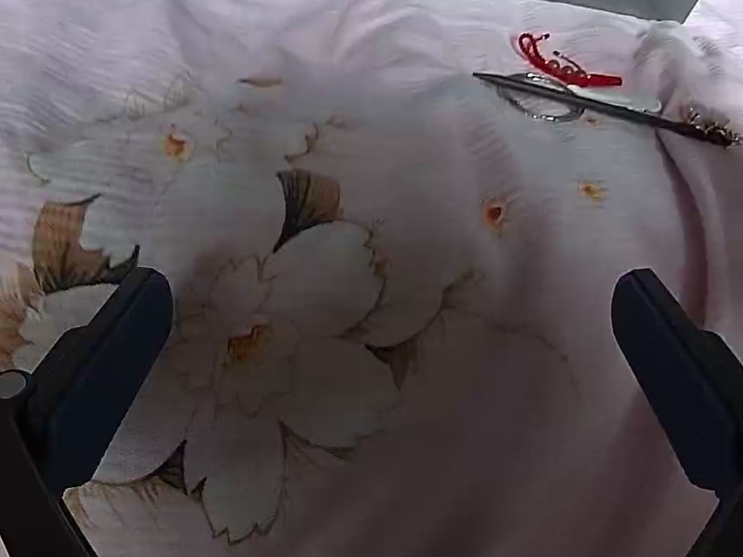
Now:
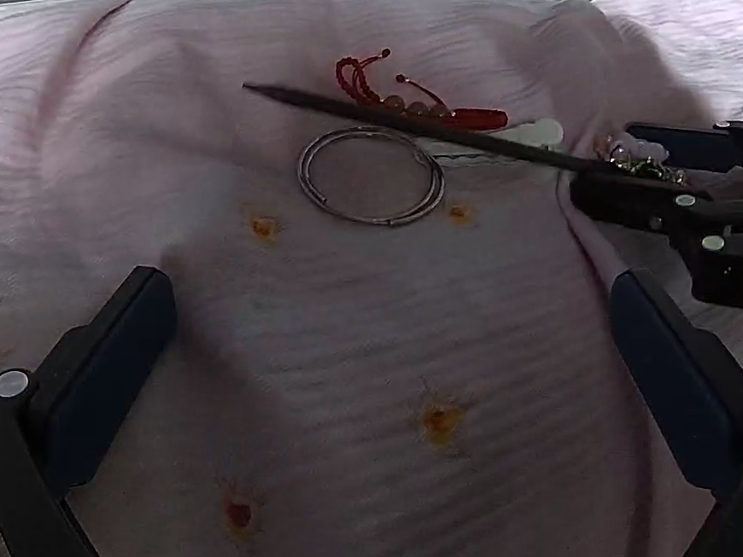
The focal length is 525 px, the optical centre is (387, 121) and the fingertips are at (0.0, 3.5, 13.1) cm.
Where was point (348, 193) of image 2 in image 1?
[532, 107]
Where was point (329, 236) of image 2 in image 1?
[524, 124]
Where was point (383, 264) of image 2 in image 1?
[557, 143]
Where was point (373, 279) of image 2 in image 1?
[552, 149]
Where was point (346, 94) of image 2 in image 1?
[524, 56]
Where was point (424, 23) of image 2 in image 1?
[569, 23]
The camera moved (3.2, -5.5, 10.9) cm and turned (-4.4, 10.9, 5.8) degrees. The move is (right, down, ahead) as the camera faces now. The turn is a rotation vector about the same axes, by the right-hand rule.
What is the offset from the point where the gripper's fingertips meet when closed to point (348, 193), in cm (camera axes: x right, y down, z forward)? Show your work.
Match in image 1: (532, 107)
Lens distortion: small
With the camera's turn undone = (532, 107) rotated by (4.4, -10.9, -5.8) degrees = (425, 58)
Parallax in y = 58 − 193 = -135 px
Pixels from centre = 58 − 121 = -63 px
Depth = (focal length × move down − pixels from centre × move ahead) / parallax = (525 × (-5.5) − (-63) × 10.9) / (-135) = (-2887.5 − (-686.7)) / (-135) = -2200.8 / (-135) = 16.3 cm
Right of the camera = (x − centre x) × depth / focal length = (348 − 387) × 16.3 / 525 = -1.2 cm
Down from the camera = (y − centre y) × depth / focal length = (193 − 121) × 16.3 / 525 = 2.2 cm
From the fingertips = (right, down, depth) − fingertips = (-1.2, 2.2, 16.3) − (0.0, 3.5, 13.1) = (-1.2, -1.3, 3.2) cm
Between the fingers? no
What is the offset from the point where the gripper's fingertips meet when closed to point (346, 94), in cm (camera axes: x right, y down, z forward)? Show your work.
Match in image 1: (524, 56)
Lens distortion: small
With the camera's turn undone = (524, 56) rotated by (4.4, -10.9, -5.8) degrees = (413, 9)
Parallax in y = 9 − 94 = -85 px
Pixels from centre = 9 − 121 = -112 px
Depth = (focal length × move down − pixels from centre × move ahead) / parallax = (525 × (-5.5) − (-112) × 10.9) / (-85) = (-2887.5 − (-1220.8)) / (-85) = -1666.7 / (-85) = 19.6 cm
Right of the camera = (x − centre x) × depth / focal length = (346 − 387) × 19.6 / 525 = -1.5 cm
Down from the camera = (y − centre y) × depth / focal length = (94 − 121) × 19.6 / 525 = -1.0 cm
From the fingertips = (right, down, depth) − fingertips = (-1.5, -1.0, 19.6) − (0.0, 3.5, 13.1) = (-1.5, -4.5, 6.5) cm
Between the fingers? no
